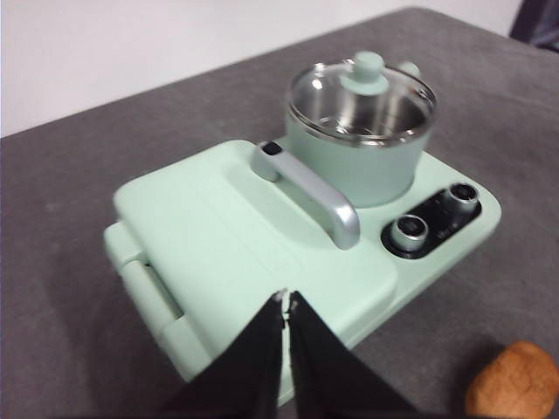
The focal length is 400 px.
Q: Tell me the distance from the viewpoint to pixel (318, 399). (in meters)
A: 0.073
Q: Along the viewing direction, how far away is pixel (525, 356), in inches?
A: 13.0
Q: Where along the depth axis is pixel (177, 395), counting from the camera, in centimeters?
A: 7.2
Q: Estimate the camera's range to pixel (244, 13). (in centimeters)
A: 74.8
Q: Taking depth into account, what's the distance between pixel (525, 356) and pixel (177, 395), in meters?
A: 0.350
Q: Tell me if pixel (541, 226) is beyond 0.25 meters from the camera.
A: Yes.
